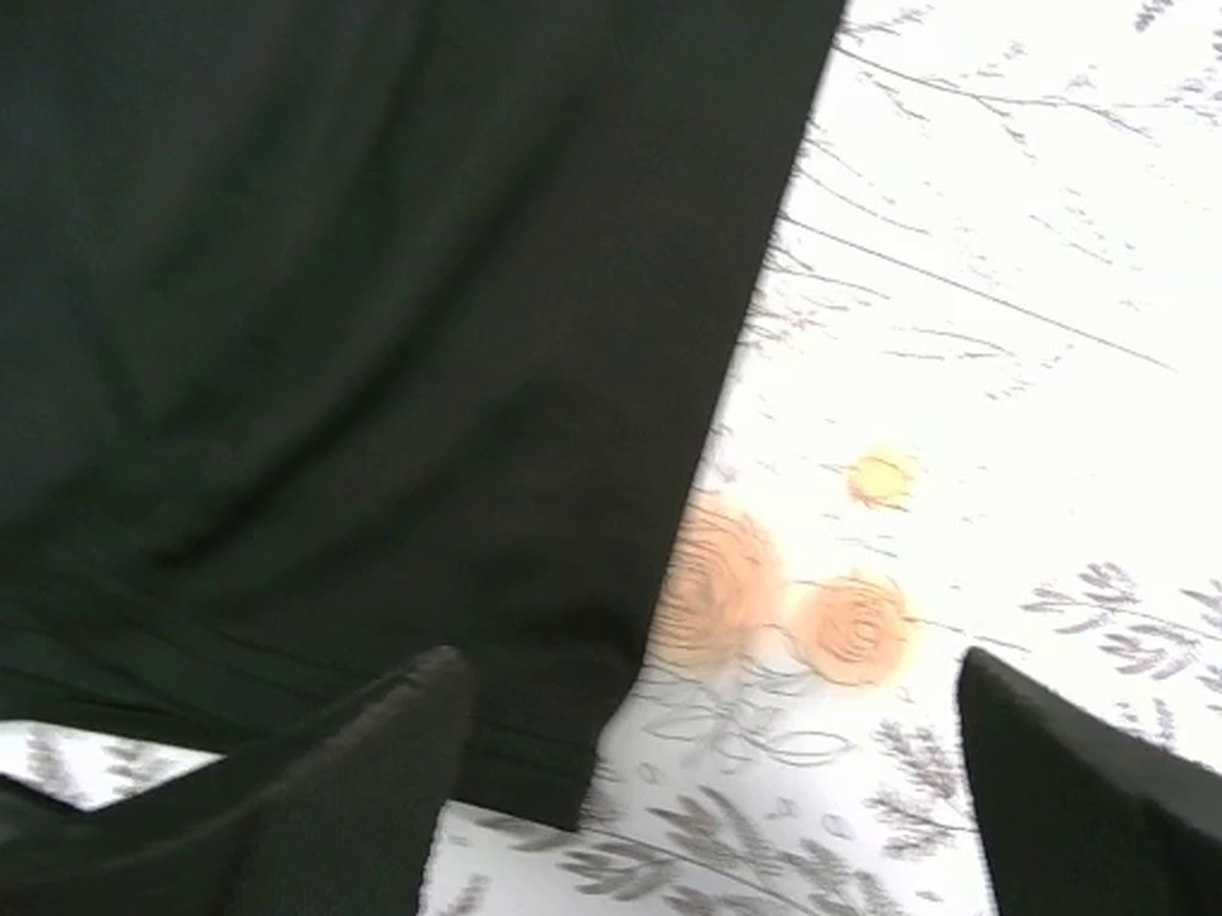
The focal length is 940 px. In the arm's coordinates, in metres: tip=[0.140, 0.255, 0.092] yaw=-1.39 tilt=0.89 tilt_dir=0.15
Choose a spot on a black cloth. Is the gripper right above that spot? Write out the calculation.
Black cloth: pixel (357, 271)
Spot straight below the gripper: (702, 635)
Gap right in the picture: about -0.082 m
Gap up in the picture: about 0.086 m
Picture right, in the arm's axes = (cos(yaw), sin(yaw)) = (cos(-1.39), sin(-1.39)) = (0.180, -0.984)
Picture up, in the arm's axes = (-sin(yaw), cos(yaw)) = (0.984, 0.180)
Move = gap right * picture right + gap up * picture up = -0.082 * (0.180, -0.984) + 0.086 * (0.984, 0.180) = (0.070, 0.096) m
Goal = tip + move = (0.140, 0.255) + (0.070, 0.096) = (0.210, 0.351) m
Distance to move = sqrt(0.070^2 + 0.096^2) = 0.119 m
Lined up (within 0.02 m)? 0.119 >= 0.02, so no
